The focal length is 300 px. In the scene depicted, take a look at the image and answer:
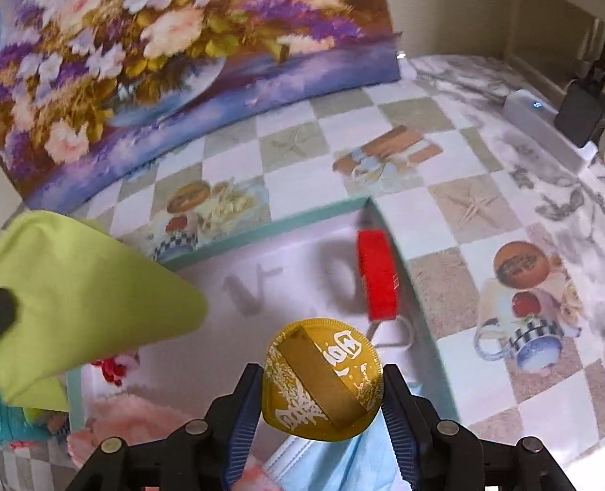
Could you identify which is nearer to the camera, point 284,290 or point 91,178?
point 284,290

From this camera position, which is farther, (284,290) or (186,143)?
(186,143)

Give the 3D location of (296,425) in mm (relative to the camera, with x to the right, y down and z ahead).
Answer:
(-3, 68, 98)

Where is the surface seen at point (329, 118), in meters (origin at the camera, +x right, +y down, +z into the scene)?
(0.027, -0.140, 0.304)

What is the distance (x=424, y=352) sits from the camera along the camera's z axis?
161 mm

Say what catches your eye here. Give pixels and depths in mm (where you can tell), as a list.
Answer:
- red ring [379,275]
- flower painting [168,48]
- light blue face mask [347,479]: 121 mm

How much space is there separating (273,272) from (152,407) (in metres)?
0.138

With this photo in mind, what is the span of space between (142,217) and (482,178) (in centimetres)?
34.8

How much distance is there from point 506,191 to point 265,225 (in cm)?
20.8

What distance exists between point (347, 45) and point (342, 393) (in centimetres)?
35.5

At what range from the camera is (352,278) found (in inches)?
8.12

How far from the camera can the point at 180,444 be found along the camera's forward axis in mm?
60

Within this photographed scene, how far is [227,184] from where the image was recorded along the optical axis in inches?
11.29

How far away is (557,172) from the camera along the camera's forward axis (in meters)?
0.216

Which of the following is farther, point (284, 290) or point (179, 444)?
point (284, 290)

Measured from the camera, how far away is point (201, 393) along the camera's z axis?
18.7cm

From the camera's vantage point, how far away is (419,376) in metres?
0.160

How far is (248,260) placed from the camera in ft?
0.764
